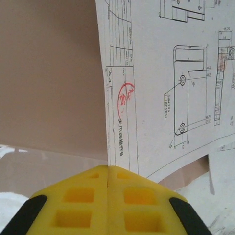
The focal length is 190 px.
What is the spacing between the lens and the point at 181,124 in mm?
155

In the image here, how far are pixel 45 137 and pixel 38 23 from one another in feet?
0.243

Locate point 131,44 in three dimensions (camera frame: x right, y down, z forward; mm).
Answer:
(8, -42, 111)

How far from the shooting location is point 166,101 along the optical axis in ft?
0.453

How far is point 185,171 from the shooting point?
214 millimetres

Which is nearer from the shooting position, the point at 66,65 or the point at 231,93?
the point at 66,65

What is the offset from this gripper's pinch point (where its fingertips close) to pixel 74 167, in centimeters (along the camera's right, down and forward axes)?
(-2.9, 0.9, 5.2)

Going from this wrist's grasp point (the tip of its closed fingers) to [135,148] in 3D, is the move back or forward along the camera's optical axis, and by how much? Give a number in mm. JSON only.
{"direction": "forward", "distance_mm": 30}

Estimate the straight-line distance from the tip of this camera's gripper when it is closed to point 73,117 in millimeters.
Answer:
59

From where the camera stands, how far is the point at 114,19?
102 mm

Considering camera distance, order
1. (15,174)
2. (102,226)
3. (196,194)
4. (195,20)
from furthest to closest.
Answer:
1. (196,194)
2. (195,20)
3. (15,174)
4. (102,226)

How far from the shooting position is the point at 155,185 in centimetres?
7.2

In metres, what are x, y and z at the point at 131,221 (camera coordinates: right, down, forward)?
(0.004, 0.032, 0.059)

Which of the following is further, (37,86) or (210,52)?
(210,52)

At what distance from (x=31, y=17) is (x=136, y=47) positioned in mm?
67

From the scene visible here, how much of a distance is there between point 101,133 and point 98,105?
0.023 m

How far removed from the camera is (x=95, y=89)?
0.143 metres

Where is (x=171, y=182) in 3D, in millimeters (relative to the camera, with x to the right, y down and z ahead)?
(57, 69, 206)

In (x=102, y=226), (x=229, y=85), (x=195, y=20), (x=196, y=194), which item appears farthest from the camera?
(x=196, y=194)

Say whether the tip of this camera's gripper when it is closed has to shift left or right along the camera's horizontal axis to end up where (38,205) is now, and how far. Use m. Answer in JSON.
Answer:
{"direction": "left", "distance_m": 0.020}

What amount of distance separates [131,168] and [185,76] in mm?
80

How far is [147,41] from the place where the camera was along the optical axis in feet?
0.389

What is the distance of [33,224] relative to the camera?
1.93 inches

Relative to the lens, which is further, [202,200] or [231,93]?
[202,200]

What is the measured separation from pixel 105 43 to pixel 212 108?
132mm

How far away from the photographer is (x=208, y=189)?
243mm

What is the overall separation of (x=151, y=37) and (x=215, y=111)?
0.109 metres
